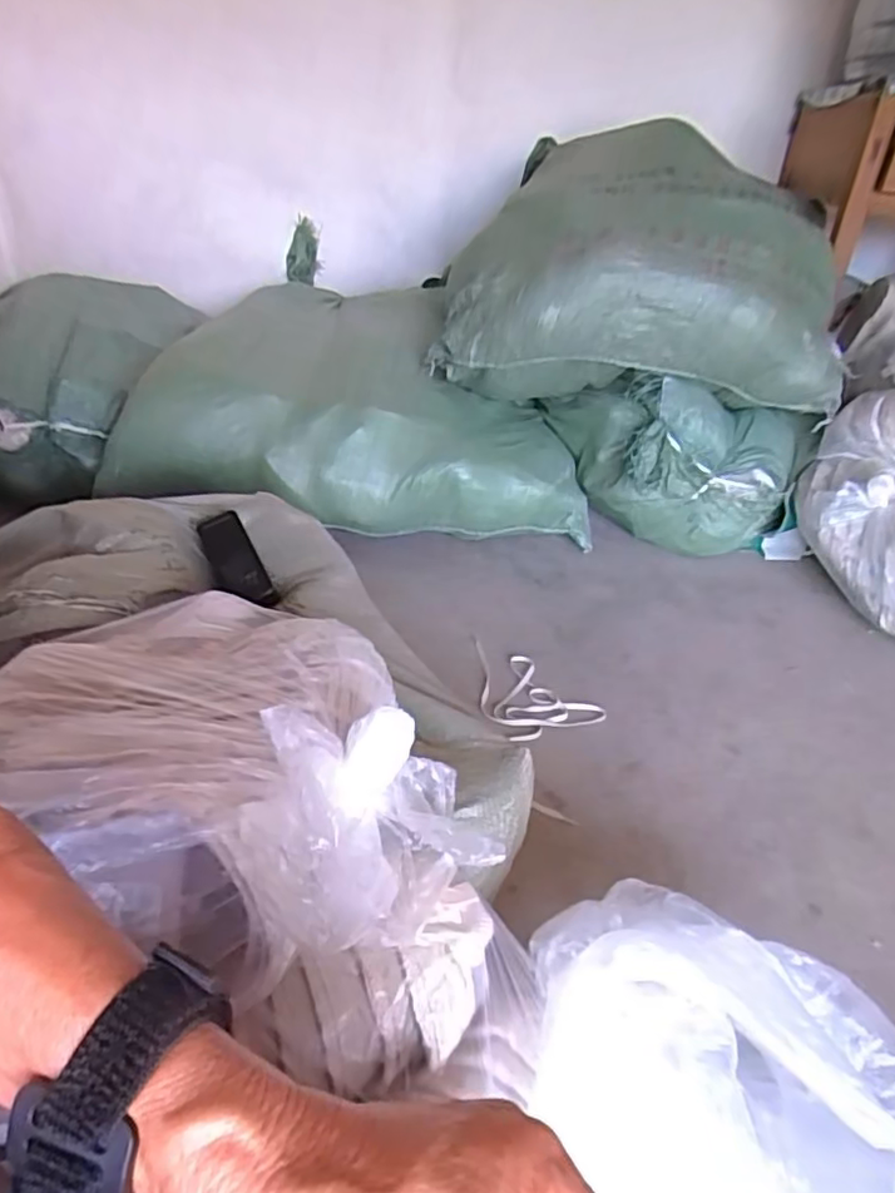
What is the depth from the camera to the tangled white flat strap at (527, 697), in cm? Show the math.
Edge pixels: (476, 641), (597, 724)
True size parallel to the image plane ≈ 22.3 cm
Apparent size = sqrt((597 - 476)^2 + (724 - 641)^2) = 147 px
Focal length ≈ 700 px
Depth = focal length * true size / apparent size = 700 * 22.3 / 147 = 106.2 cm
